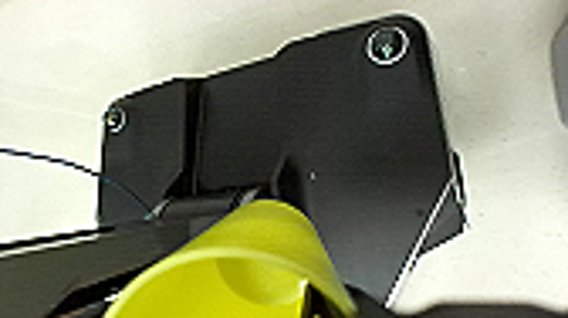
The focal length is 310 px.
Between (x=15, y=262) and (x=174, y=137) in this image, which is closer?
(x=15, y=262)

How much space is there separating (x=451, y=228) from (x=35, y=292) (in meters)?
0.452

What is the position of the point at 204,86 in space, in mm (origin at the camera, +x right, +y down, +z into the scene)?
(-160, -148, 621)

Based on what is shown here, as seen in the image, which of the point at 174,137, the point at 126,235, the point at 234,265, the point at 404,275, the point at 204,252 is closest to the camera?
the point at 204,252

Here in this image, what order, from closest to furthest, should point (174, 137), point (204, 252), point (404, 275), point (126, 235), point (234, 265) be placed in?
point (204, 252), point (234, 265), point (126, 235), point (404, 275), point (174, 137)

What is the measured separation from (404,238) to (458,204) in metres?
0.079

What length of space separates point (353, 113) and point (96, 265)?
350mm

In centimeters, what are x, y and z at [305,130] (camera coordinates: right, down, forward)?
(3.4, -4.3, 45.6)

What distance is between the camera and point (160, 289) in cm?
11.5

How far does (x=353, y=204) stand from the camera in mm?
412

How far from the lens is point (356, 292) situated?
9.2cm

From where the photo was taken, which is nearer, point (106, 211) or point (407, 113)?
point (407, 113)

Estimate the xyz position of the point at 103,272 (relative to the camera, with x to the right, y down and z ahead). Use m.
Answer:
(-0.129, 0.081, 0.218)

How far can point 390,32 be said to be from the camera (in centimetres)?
42.3

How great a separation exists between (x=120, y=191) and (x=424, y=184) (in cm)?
55.0

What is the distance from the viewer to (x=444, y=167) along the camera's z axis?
38.1 centimetres

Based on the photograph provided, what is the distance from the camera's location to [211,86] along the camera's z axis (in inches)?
24.44

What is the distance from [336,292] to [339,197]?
0.337 meters

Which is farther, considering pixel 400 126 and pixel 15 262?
pixel 400 126

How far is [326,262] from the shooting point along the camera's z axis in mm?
115

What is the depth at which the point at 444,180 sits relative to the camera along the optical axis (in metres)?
0.379

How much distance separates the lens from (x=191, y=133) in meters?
0.578

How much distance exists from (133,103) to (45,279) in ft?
1.712
